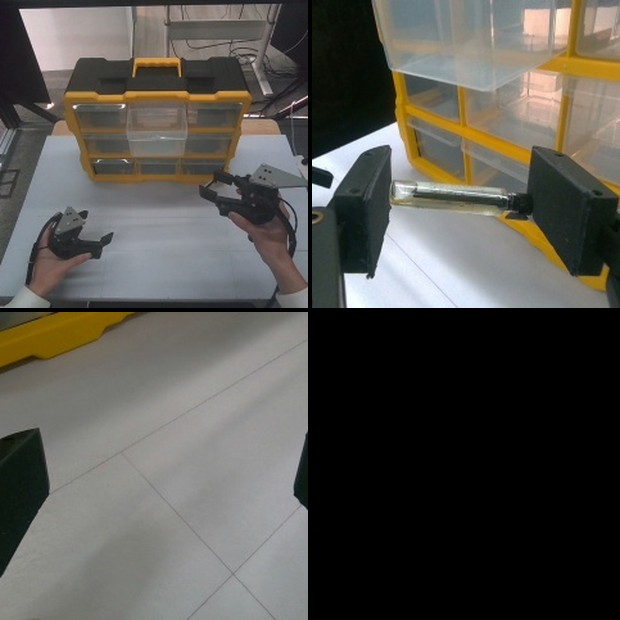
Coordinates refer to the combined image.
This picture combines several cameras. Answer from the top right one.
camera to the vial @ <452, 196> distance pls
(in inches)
3.2in

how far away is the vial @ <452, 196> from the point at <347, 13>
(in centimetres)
129.9cm

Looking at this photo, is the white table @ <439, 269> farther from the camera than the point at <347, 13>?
no

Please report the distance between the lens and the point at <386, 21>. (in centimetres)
21.3cm

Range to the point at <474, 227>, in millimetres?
363mm

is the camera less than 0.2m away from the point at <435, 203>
yes

